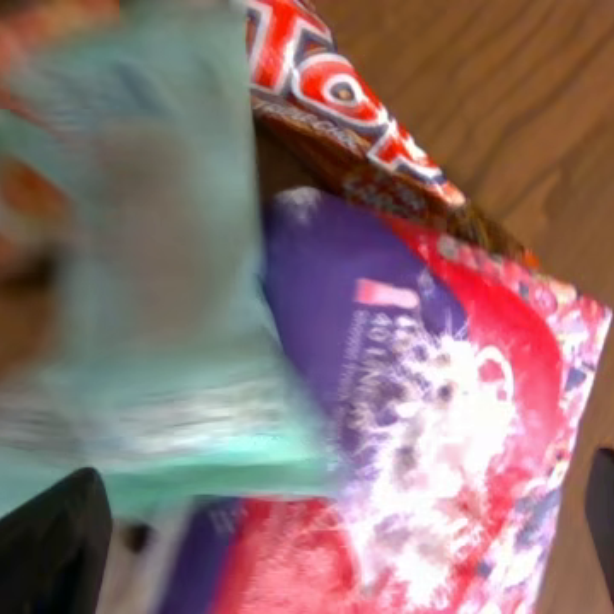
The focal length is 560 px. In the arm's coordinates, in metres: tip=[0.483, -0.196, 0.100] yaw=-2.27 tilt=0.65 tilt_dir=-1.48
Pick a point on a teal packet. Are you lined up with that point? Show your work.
Teal packet: pixel (161, 399)
Spot straight below the gripper: (241, 446)
Error right in the picture ≈ -0.018 m
Error up in the picture ≈ 0.012 m
Picture right, in the arm's axes = (cos(yaw), sin(yaw)) = (cos(-2.27), sin(-2.27)) = (-0.644, -0.765)
Picture up, in the arm's axes = (-sin(yaw), cos(yaw)) = (0.765, -0.644)
Move = error right × picture right + error up × picture up = -0.018 × (-0.644, -0.765) + 0.012 × (0.765, -0.644) = (0.021, 0.006) m
Goal = tip + move = (0.483, -0.196) + (0.021, 0.006) = (0.504, -0.190) m
Length of the move = √(0.021² + 0.006²) = 0.022 m
Lined up (within 0.02 m)? 0.022 ≥ 0.02, so no
